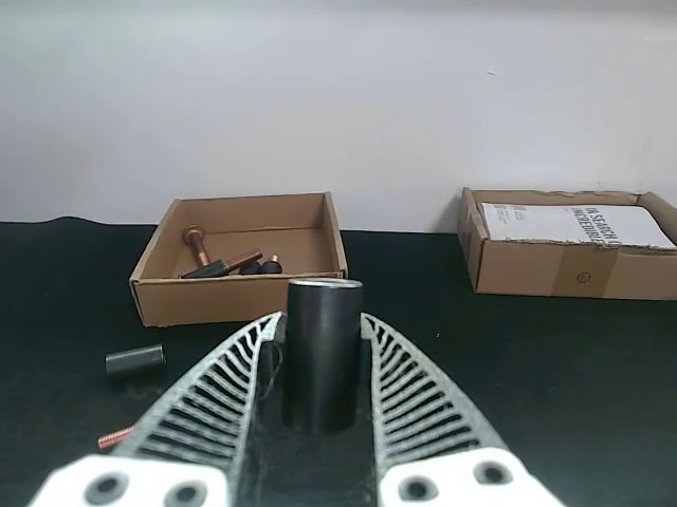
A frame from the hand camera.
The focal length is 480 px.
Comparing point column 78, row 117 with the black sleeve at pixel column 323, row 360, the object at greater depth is point column 78, row 117.
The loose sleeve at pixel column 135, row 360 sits 32.0 cm from the camera.
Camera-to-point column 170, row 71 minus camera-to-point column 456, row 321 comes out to 7.3 cm.
